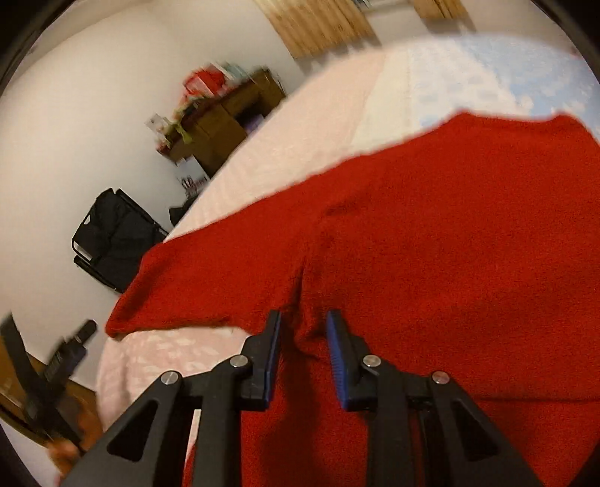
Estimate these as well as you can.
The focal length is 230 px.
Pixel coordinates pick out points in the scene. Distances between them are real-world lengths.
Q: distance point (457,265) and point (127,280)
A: 1.770m.
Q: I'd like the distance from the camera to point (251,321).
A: 0.129m.
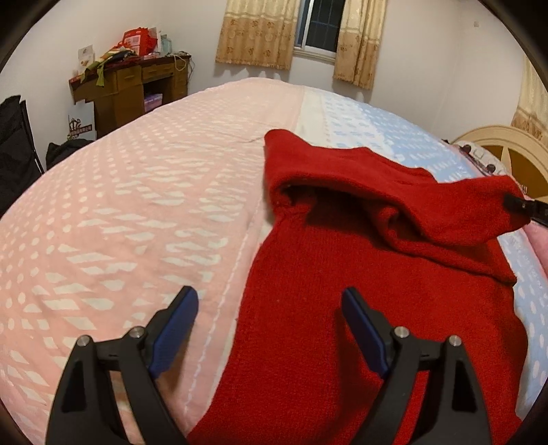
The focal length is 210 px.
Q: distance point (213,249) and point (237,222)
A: 0.033m.
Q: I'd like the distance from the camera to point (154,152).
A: 0.234m.
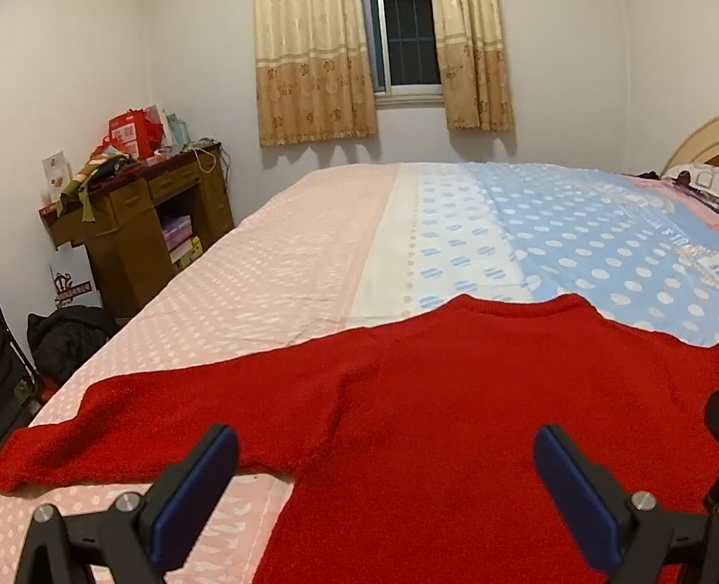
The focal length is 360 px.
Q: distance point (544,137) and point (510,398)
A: 2.270m.
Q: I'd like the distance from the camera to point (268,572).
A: 0.156m.
